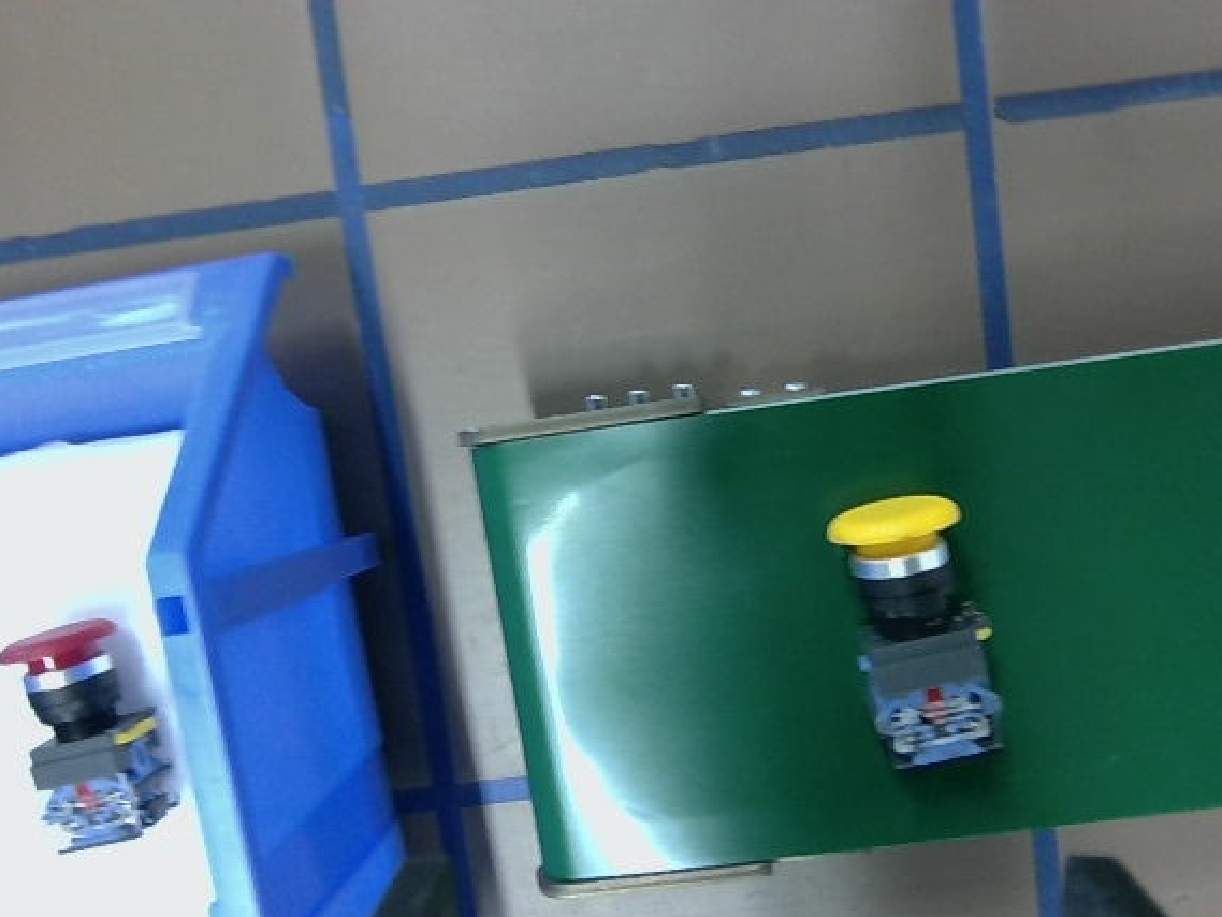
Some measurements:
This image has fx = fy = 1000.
Query: What is the length of the yellow button at its widest or tallest, whichever is longer? Roughly is fine. Answer in a sentence.
Result: Measured along its longest side, the yellow button is about 4 centimeters.
Query: what depth is the yellow button at
Roughly is fine. Answer in a sentence.
Result: The camera's distance to the yellow button comes out to 30 centimeters.
